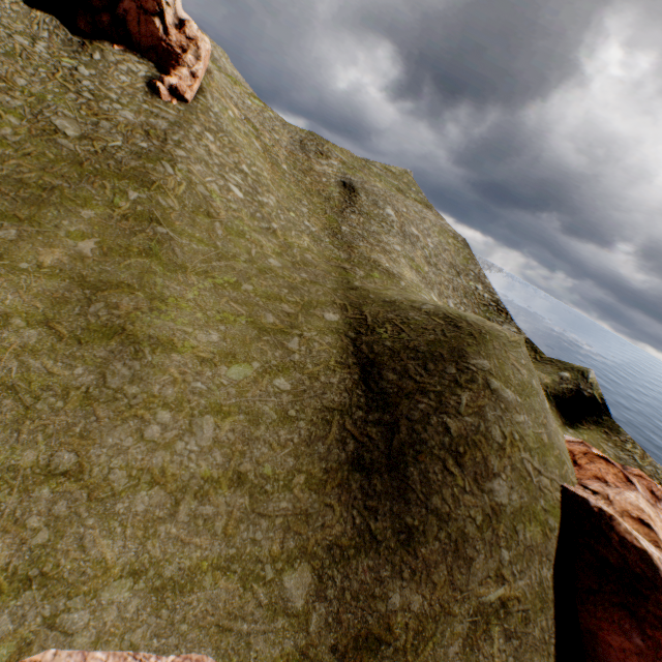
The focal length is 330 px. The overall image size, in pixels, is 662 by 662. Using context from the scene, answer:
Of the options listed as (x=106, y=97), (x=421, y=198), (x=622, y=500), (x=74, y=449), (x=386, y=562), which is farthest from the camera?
(x=421, y=198)

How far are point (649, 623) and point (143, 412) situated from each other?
84.3 feet

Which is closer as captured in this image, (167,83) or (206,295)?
(206,295)

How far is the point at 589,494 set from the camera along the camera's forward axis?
19.5m

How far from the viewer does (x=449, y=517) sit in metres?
15.7

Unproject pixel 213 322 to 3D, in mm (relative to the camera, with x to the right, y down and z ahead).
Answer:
(-6817, -510, 19219)

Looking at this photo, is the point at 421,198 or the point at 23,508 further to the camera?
the point at 421,198

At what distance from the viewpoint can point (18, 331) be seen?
1409cm

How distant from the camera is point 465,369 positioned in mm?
20016

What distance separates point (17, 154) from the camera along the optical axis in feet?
65.3

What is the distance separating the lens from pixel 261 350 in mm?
19609

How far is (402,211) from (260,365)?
38.5 m

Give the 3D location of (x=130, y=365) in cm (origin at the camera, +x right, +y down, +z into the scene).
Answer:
(-928, 161, 1534)

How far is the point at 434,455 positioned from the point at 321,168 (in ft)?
147

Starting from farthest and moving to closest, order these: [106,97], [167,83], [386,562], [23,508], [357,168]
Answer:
[357,168] → [167,83] → [106,97] → [386,562] → [23,508]

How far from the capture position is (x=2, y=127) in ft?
67.6

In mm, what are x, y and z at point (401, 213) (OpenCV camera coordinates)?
(10275, -17025, 48000)

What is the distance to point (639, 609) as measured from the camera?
636 inches

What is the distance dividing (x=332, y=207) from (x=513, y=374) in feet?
95.6

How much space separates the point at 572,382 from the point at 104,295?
42994mm

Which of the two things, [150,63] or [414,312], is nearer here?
[414,312]

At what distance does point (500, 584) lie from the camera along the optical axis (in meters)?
15.4

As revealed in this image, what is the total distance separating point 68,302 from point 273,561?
15.1 metres
